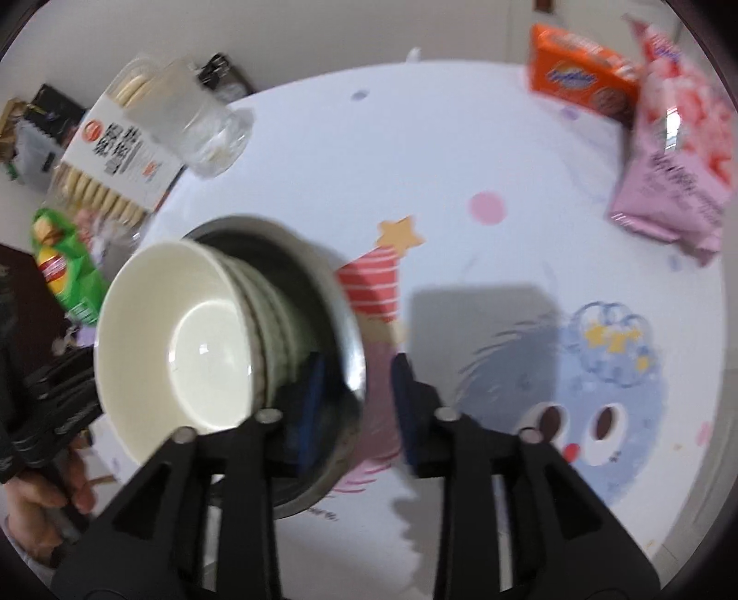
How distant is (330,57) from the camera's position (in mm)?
667

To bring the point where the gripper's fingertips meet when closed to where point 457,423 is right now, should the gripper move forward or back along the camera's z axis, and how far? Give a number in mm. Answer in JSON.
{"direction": "back", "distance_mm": 58}

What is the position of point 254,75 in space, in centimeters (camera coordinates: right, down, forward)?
(-35.4, -75.1, 73.4)

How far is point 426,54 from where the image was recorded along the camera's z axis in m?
0.611

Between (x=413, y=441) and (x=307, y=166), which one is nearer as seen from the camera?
(x=413, y=441)

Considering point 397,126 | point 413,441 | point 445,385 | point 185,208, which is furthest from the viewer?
point 185,208

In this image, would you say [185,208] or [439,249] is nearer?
[439,249]

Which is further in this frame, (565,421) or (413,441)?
(565,421)

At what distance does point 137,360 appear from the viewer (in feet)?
0.425

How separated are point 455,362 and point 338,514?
0.136 m

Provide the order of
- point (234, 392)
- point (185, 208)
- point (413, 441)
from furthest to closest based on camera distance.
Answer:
point (185, 208) > point (234, 392) > point (413, 441)

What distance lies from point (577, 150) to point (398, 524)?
30.0 centimetres

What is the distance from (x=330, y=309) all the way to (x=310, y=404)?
0.049m

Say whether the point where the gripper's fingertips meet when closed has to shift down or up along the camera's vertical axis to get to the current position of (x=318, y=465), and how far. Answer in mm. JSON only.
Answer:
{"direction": "down", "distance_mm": 45}

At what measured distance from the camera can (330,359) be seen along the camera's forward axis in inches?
4.90

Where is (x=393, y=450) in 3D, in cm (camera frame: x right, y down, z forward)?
(2.3, 9.9, 15.4)

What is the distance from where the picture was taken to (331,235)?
193 millimetres

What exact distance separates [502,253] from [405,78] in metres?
0.183

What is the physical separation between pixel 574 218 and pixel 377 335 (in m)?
0.155

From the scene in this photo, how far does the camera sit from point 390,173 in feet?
0.620

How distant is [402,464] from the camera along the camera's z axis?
0.151 m

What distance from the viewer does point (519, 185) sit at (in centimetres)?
16.0

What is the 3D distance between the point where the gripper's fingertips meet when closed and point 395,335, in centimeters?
4.6

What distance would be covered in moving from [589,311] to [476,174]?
0.118m

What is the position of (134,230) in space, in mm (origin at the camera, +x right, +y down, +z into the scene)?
(-278, -75, 272)

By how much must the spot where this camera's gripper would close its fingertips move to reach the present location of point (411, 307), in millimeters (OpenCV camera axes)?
(32, -26, 39)

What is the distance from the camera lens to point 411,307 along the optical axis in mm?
168
